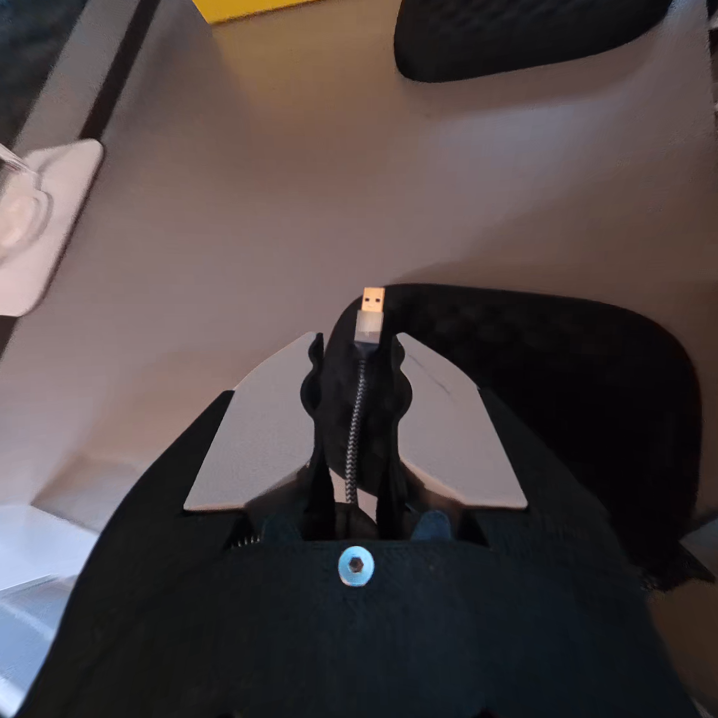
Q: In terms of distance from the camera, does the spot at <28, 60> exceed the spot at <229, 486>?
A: yes
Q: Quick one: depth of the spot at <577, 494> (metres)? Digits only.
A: 0.064
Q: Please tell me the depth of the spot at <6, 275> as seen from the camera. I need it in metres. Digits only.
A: 0.336
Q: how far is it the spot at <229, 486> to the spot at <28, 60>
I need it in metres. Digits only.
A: 4.042
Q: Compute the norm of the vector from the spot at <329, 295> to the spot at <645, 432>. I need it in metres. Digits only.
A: 0.186
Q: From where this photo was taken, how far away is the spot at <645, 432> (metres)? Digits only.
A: 0.130
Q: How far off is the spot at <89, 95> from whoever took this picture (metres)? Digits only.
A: 0.402
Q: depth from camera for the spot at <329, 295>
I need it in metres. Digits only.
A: 0.217
